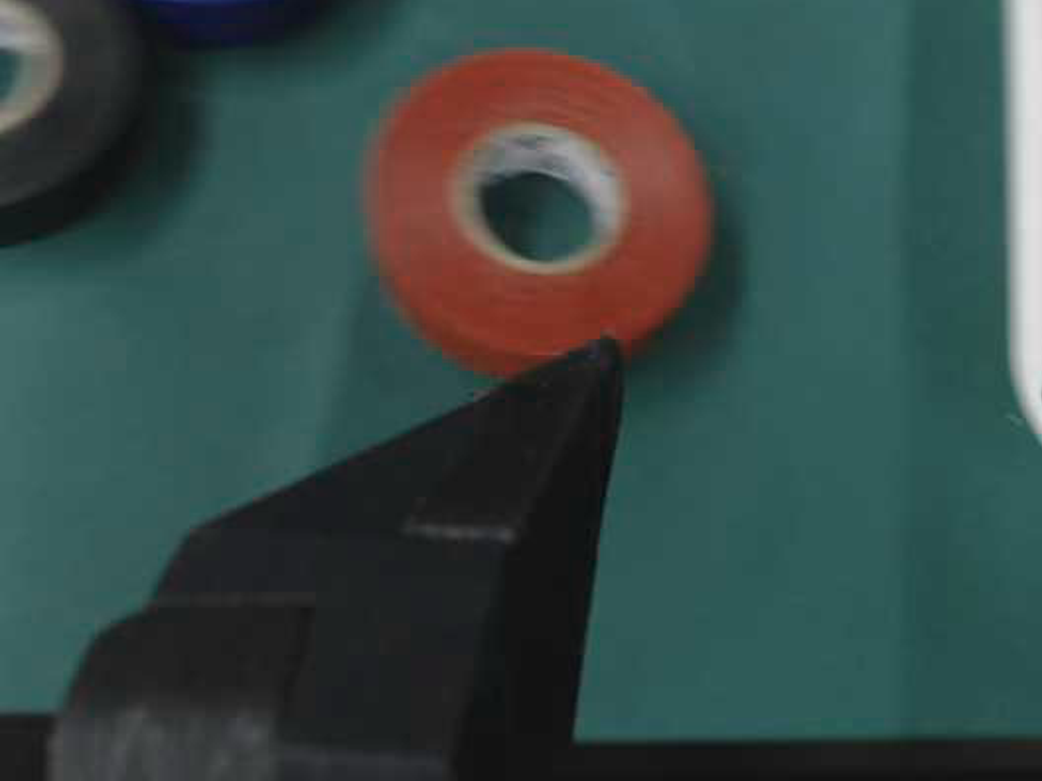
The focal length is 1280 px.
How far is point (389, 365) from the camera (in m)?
0.281
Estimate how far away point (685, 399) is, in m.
0.288
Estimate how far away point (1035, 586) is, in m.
0.283
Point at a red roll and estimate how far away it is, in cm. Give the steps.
Location: (498, 115)
Edges: (372, 235), (704, 177)
Size in the image = sqrt((704 - 372)**2 + (235 - 177)**2) = 337 px
True size ~ 7.4 cm
Depth = focal length * true size / size in the image = 1280 * 7.4 / 337 = 28.1 cm
